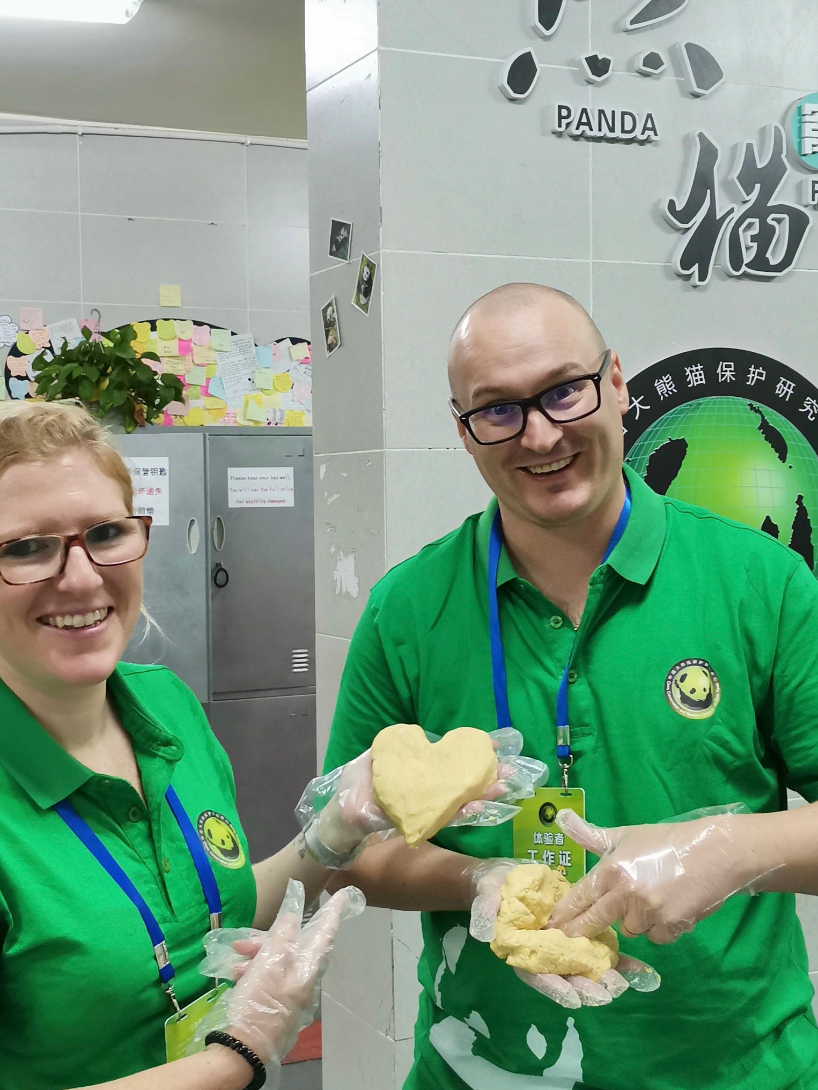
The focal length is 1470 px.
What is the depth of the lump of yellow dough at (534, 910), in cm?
139.6
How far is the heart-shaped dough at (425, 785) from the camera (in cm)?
143.8
